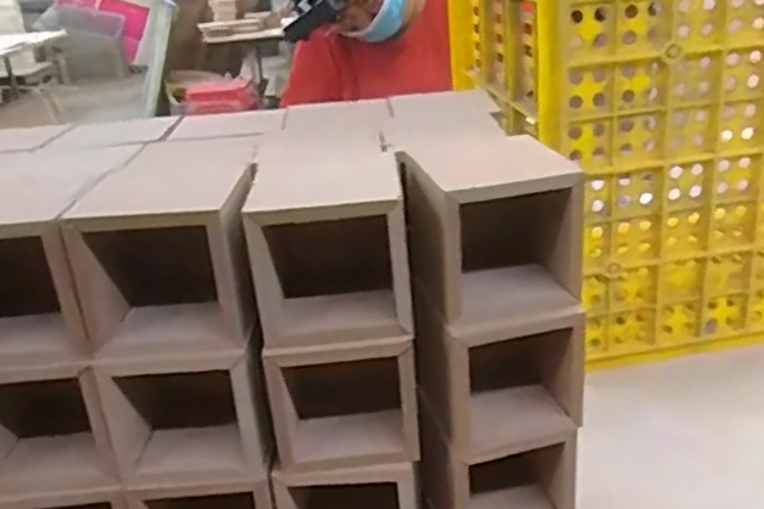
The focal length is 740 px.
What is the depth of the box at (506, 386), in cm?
33.3
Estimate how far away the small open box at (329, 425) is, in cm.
33.2
